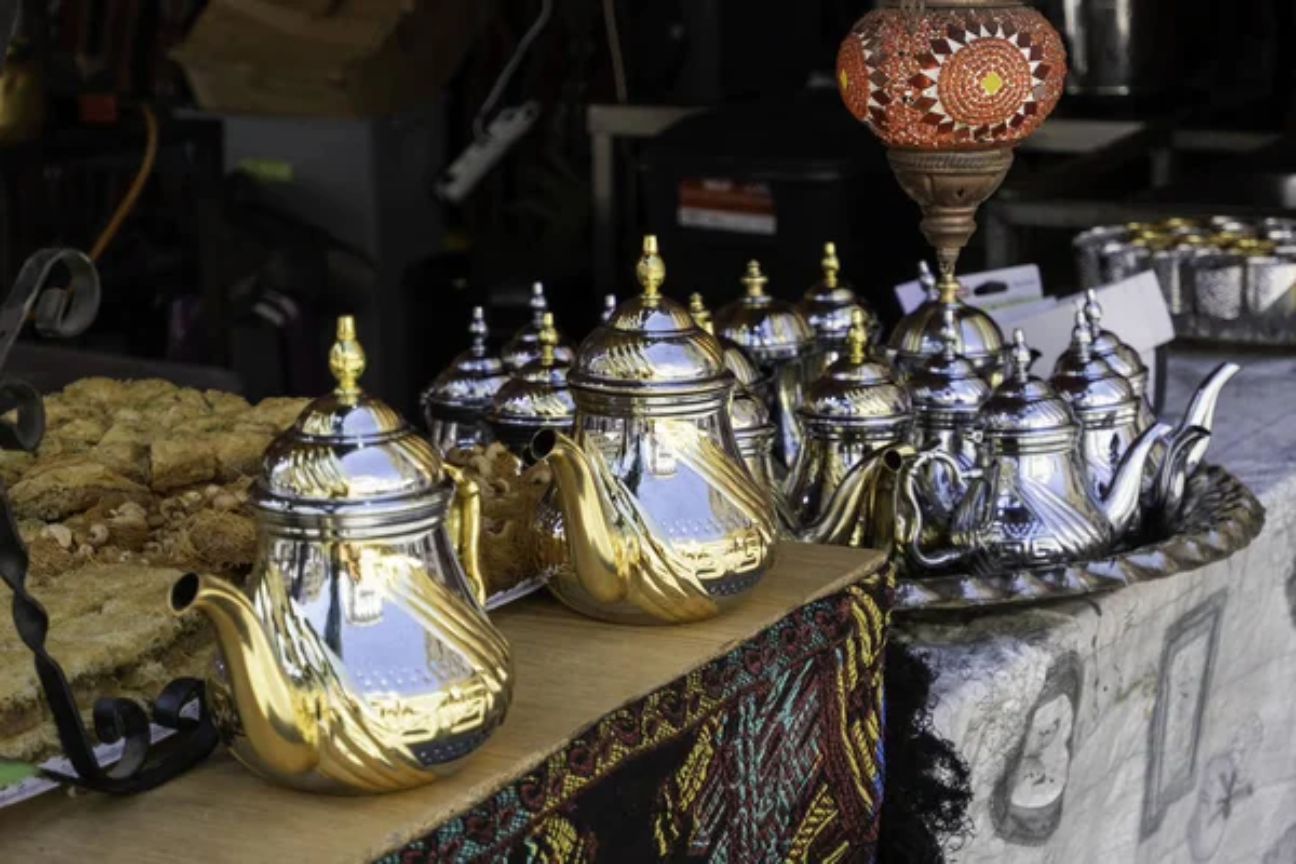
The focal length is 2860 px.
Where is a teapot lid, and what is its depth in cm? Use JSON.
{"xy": [348, 452], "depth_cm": 140.1}
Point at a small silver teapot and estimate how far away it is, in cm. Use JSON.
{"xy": [1031, 487], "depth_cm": 193.4}
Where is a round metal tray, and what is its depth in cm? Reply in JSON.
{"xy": [1195, 547], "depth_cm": 195.1}
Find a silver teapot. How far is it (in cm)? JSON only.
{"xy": [357, 608], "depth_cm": 139.4}
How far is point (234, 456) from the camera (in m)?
1.771
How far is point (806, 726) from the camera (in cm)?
167.6
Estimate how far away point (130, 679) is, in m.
1.501
